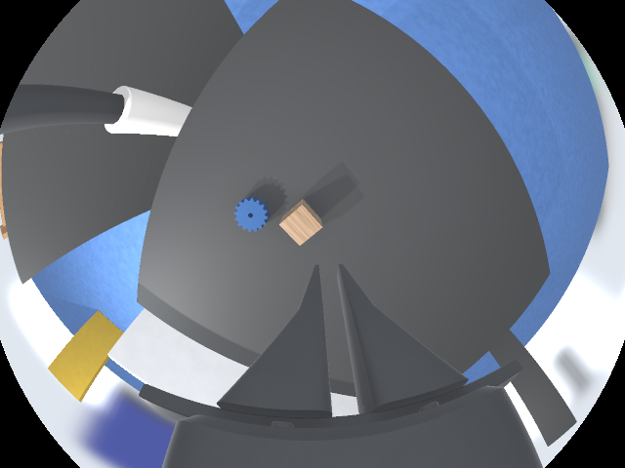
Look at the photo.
How far from the gear at 254,209 is the cube at 301,222 (mm)?
69
From the point at 155,293, how far is the point at 184,261 (mm)?
143
Need the camera-distance difference: the point at 457,331 minus the point at 365,139. Give it in mm.
157
Depth-wise, the point at 155,293 or the point at 364,144: which comes first?
point at 364,144
Between the point at 364,144 and the point at 357,29, how far is it (mm)?
194
The cube at 301,222 is how far from the camera (mm)?
258
Tell me the distance between the point at 457,331 and the point at 365,139. Give it in mm.
534
From the camera, how far is the point at 357,29 (mm)?
192
